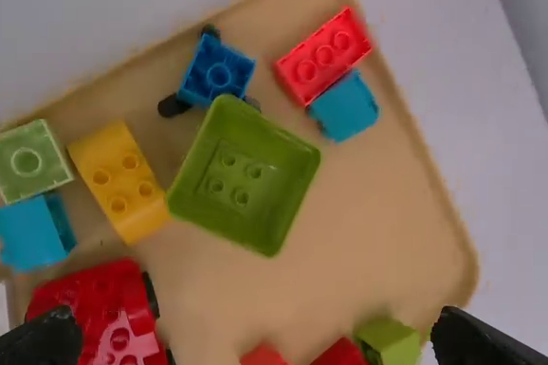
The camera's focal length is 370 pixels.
Operator: If you cut the photo vertically between the green block near x=24, y=158 and the yellow block near x=110, y=163, would the yellow block near x=110, y=163 be on the right-hand piece?
Robot: yes
Operator: Would sliding the red block near x=315, y=65 rightward in the image start closing the horizontal gap to the green block near x=24, y=158?
Robot: no
Operator: If the wrist camera were rolled a half turn about its viewing axis before the shot, which side of the blue block near x=32, y=228 would the red block near x=315, y=65 appear on, right or left?
Robot: left
Operator: If the screen darkens row by row starting at the top, which of the yellow block near x=110, y=163 or the blue block near x=32, y=228 goes dark first?
Robot: the yellow block
